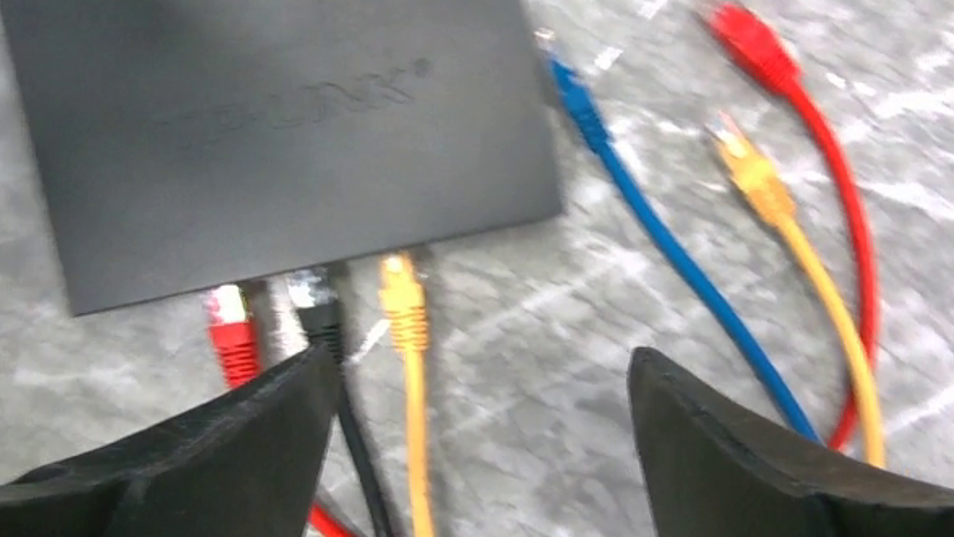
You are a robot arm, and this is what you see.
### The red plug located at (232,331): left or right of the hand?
left

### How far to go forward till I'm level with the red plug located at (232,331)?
roughly 3.9 cm

